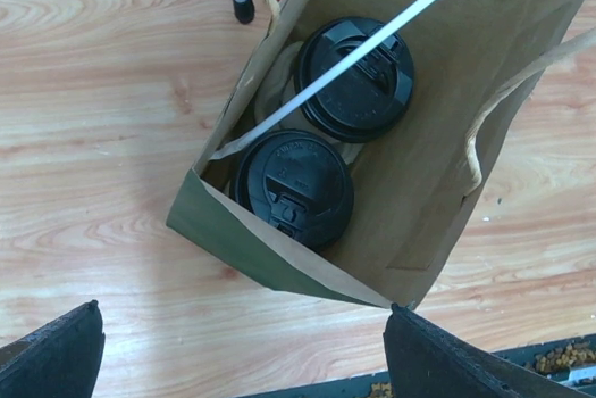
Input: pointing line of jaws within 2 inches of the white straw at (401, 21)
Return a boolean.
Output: false
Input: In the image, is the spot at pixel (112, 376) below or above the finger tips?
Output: below
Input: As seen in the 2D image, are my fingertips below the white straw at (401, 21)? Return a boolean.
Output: true
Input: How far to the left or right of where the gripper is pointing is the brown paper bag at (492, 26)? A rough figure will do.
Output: 15 centimetres to the right
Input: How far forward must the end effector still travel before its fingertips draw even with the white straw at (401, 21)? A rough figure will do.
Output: about 19 centimetres
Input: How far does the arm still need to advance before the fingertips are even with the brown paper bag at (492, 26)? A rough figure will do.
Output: about 21 centimetres
